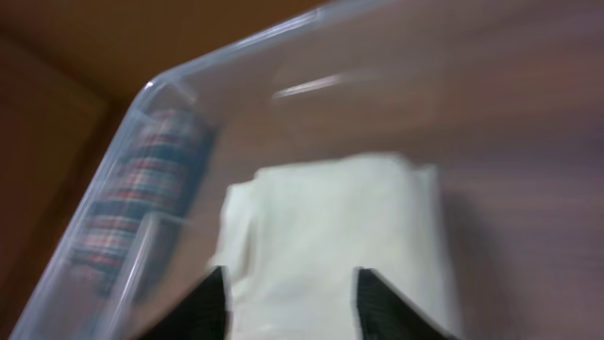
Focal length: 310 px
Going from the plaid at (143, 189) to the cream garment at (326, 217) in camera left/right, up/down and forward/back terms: 129 millimetres to the right, 12 millimetres down and 56 millimetres back.
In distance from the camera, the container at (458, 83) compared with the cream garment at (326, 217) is farther.
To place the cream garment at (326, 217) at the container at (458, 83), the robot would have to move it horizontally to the right in the image.
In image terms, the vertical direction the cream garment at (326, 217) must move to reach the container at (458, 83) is up.
